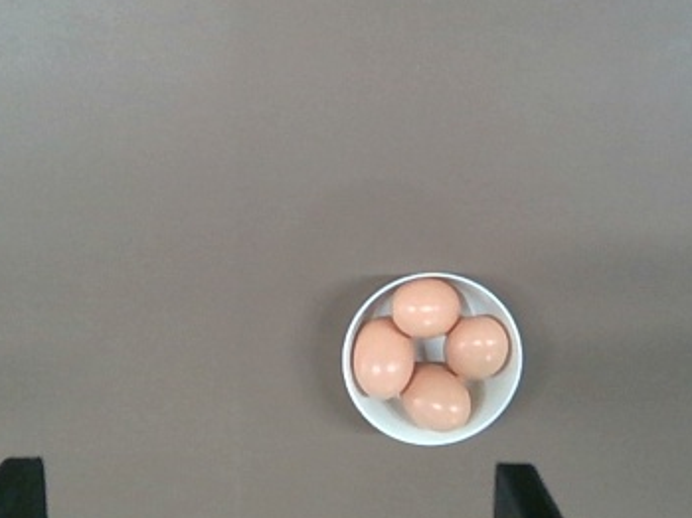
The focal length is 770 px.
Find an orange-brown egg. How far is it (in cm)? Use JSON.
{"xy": [382, 346], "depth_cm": 50.5}
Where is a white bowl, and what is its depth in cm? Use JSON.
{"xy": [491, 394], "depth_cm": 51.9}
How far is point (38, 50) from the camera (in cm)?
52.7
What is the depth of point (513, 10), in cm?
52.0
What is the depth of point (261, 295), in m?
0.548
